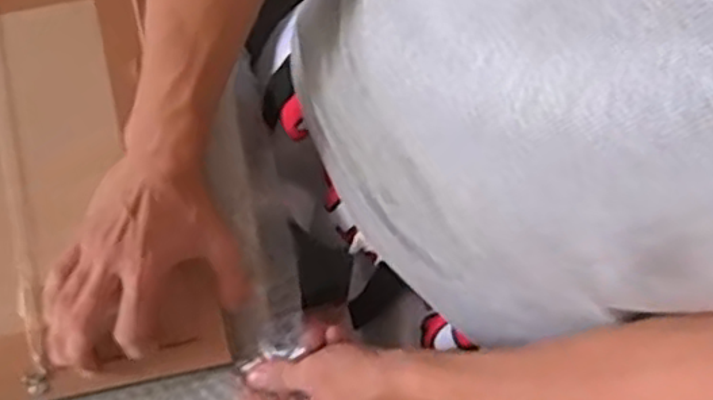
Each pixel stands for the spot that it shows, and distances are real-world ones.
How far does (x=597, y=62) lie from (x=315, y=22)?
264 mm

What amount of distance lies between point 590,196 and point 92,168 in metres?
0.361

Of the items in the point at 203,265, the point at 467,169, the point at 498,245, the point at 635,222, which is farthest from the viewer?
the point at 203,265

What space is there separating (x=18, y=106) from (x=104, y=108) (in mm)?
61

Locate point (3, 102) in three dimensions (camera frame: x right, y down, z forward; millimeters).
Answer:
(-247, -68, 528)

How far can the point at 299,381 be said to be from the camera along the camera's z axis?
1.601 feet

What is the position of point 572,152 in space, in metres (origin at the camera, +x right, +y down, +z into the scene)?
(0.069, -0.016, 0.275)

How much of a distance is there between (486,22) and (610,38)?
0.067 metres

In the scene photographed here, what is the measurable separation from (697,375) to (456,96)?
0.171 meters

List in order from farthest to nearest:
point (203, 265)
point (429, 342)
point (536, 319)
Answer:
point (429, 342) → point (203, 265) → point (536, 319)

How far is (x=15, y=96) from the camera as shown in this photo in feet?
1.741

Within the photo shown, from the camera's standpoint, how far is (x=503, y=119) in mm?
293

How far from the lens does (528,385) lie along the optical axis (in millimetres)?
425

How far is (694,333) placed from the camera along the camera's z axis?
15.49 inches

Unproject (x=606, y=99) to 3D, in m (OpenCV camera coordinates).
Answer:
(0.073, -0.030, 0.250)

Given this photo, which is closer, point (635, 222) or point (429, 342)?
point (635, 222)

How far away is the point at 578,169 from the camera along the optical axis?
28.3cm

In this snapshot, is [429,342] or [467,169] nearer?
[467,169]

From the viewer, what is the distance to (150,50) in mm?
448

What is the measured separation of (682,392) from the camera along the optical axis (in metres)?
0.384

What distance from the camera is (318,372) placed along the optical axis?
48.2cm

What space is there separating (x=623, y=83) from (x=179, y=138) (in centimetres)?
30.0
